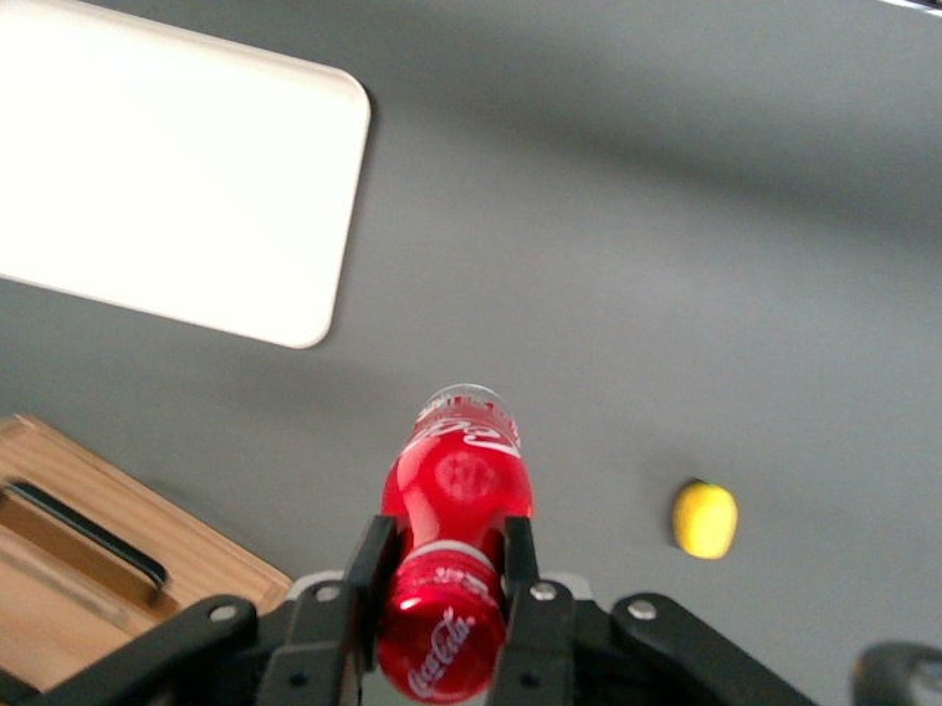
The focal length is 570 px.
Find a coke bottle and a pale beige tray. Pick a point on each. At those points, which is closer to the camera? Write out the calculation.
Coke bottle: pixel (454, 502), depth: about 14.9 cm
Pale beige tray: pixel (164, 183), depth: about 54.0 cm
Comparison: 14.9 < 54.0
Answer: coke bottle
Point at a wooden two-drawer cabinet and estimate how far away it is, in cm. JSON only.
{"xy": [89, 581], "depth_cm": 48.7}
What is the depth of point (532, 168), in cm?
54.0
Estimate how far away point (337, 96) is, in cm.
52.5
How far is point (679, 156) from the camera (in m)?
0.538
